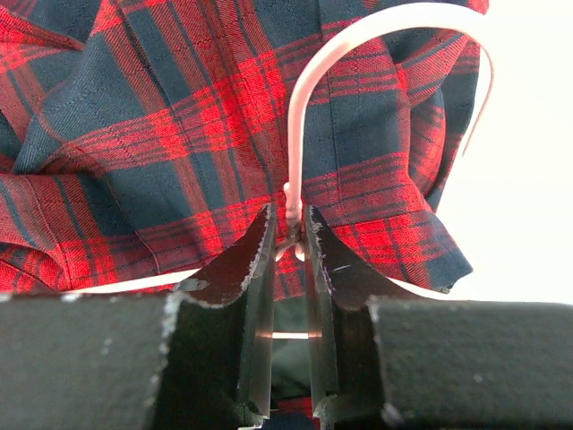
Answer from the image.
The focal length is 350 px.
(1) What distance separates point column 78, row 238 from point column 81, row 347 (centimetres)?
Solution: roughly 17.1 centimetres
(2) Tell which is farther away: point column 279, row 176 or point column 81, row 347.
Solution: Point column 279, row 176 is further away.
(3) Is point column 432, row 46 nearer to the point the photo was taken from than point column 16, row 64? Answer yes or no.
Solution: Yes
